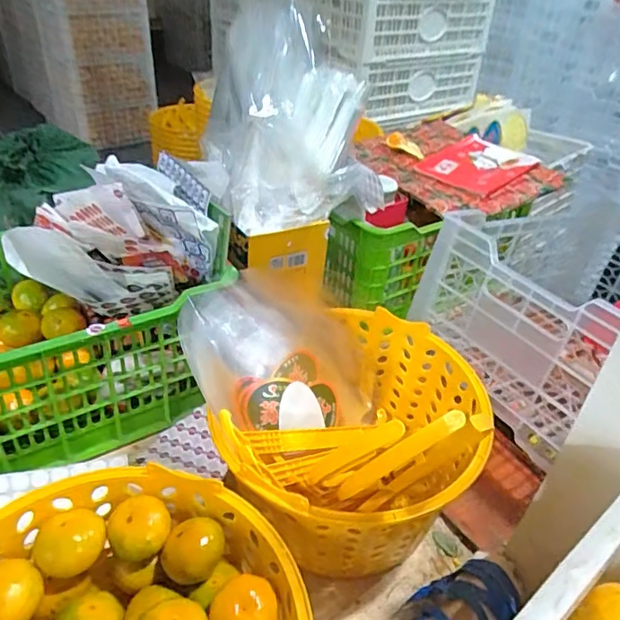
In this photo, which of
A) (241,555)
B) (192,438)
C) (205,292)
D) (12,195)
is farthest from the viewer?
(12,195)

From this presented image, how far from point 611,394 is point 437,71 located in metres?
1.72

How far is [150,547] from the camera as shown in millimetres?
519

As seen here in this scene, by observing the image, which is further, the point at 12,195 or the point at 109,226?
the point at 12,195

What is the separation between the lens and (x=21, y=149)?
6.196ft

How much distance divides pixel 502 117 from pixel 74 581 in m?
1.64

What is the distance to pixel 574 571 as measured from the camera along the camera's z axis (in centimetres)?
36.4

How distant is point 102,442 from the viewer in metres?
0.80

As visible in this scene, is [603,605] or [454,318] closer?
[603,605]

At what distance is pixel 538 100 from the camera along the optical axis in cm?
224.4

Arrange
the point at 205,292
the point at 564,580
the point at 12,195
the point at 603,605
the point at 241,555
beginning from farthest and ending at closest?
the point at 12,195 → the point at 205,292 → the point at 241,555 → the point at 603,605 → the point at 564,580

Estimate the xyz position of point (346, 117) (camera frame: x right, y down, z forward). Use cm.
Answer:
(5.3, -27.5, 75.5)

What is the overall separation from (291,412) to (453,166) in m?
0.70

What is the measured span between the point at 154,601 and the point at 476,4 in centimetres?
203.0

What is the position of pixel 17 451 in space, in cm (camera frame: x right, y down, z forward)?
(-40.4, 19.6, 72.5)

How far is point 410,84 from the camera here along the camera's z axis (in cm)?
187.1

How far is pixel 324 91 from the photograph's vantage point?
797 mm

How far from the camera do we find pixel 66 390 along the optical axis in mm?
719

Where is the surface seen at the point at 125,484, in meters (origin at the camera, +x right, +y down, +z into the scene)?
(-0.194, 0.184, 0.553)

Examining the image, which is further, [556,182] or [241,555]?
[556,182]

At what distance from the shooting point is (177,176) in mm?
804

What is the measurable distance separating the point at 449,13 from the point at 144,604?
1.92 m

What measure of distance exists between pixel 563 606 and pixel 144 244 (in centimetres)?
64.3
